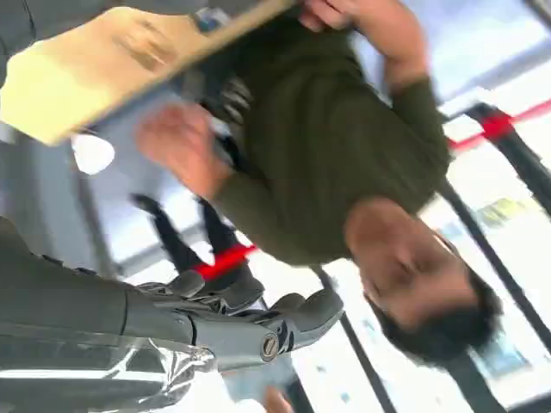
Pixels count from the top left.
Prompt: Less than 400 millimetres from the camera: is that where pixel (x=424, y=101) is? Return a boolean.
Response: False

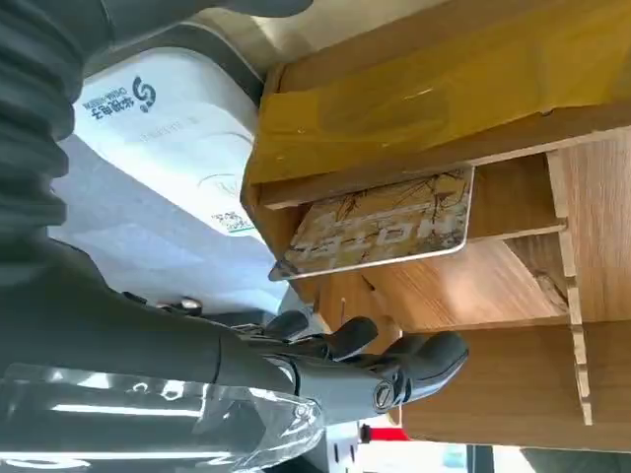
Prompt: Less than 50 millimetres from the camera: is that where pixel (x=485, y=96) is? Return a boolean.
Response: False

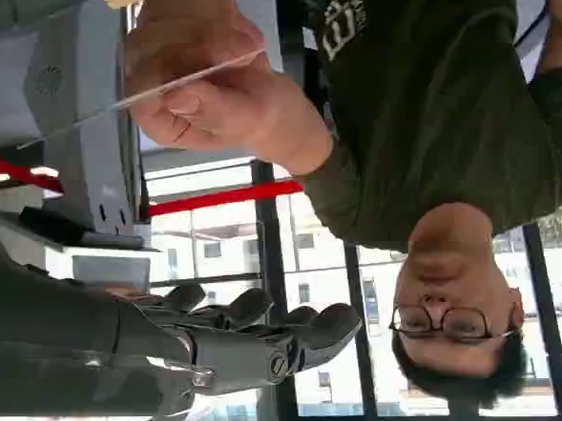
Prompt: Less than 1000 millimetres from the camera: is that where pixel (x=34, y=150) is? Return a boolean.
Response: False

